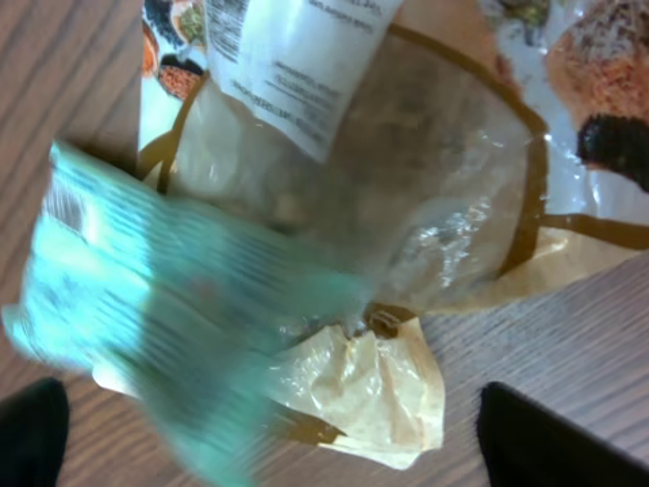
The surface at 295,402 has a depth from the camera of 0.15 m.
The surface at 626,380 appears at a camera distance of 0.20 m.
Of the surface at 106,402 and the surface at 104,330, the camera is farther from the surface at 106,402.
